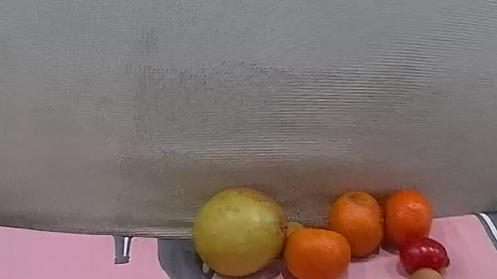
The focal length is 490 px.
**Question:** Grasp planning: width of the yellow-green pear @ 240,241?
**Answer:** 6.4 centimetres

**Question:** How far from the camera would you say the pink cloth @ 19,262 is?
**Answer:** 32.2 centimetres

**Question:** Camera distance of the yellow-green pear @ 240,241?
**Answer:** 32.0 centimetres

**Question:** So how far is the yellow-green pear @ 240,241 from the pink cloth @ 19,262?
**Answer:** 16.5 centimetres

